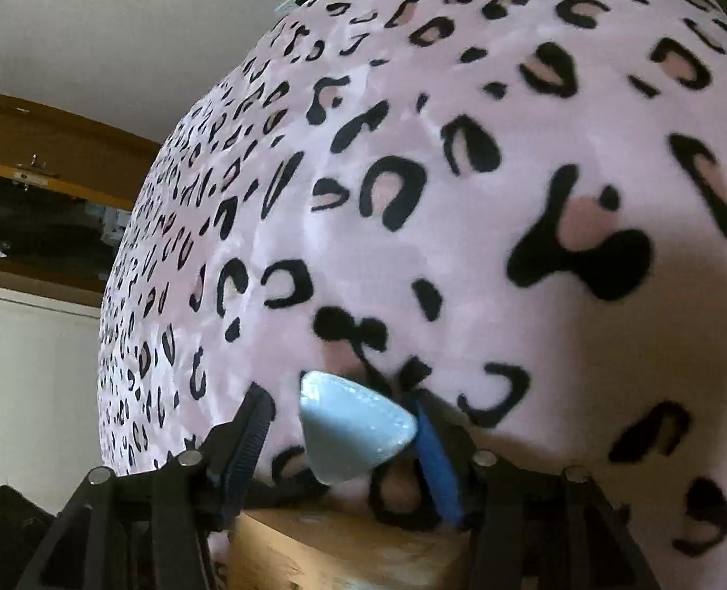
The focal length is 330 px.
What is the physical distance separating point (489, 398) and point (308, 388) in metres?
0.061

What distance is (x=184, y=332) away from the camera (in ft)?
0.700

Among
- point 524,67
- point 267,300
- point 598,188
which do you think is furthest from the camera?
point 267,300

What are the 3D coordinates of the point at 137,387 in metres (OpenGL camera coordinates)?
(-0.249, -0.102, -0.286)

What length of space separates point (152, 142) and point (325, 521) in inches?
78.77

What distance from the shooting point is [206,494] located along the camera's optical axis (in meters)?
0.062

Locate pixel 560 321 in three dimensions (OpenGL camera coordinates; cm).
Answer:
(5.7, -0.7, -8.0)

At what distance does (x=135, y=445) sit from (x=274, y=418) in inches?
11.37

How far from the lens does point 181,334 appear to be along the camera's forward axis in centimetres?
21.7

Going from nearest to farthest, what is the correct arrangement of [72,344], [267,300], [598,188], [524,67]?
[598,188]
[524,67]
[267,300]
[72,344]

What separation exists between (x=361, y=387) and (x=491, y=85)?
5.15 inches

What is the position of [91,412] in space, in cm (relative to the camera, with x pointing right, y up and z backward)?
(-94.5, -40.6, -78.4)

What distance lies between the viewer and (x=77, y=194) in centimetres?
76.6

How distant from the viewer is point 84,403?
2.523 ft

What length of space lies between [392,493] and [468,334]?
63 mm

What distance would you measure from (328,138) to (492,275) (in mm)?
122

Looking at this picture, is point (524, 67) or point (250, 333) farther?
point (250, 333)

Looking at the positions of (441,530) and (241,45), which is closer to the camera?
(441,530)

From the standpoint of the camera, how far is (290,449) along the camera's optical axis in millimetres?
134

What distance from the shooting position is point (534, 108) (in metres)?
0.094

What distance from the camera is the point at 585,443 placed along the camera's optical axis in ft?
0.222

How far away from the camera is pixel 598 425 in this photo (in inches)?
2.64

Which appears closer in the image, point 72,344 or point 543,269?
point 543,269
